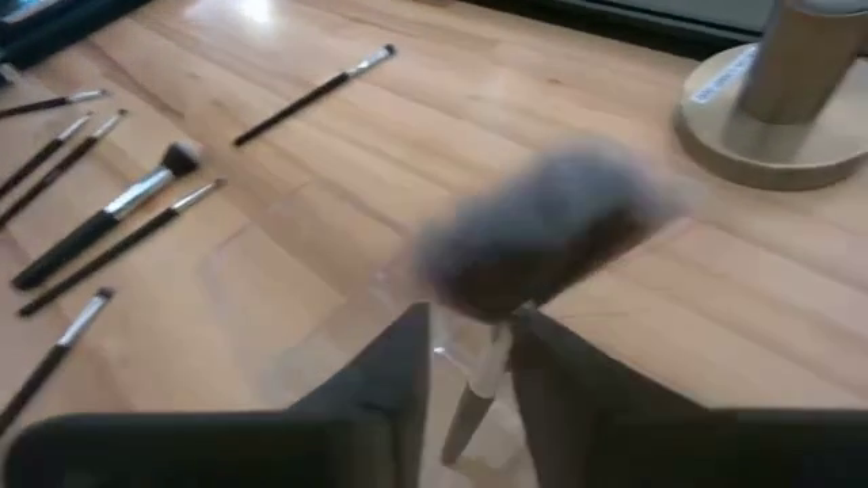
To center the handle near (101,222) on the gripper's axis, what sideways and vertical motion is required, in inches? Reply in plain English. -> To line the gripper up with the handle near (101,222) in its own frame, it should move 9.1 in left and 1.2 in down.
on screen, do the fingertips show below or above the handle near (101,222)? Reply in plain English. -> The fingertips appear below the handle near (101,222) in the 2D image.
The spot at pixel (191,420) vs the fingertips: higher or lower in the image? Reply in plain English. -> In the image, the spot at pixel (191,420) appears lower than the fingertips.
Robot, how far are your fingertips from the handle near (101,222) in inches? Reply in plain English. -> From the fingertips, the distance to the handle near (101,222) comes to 11.7 in.
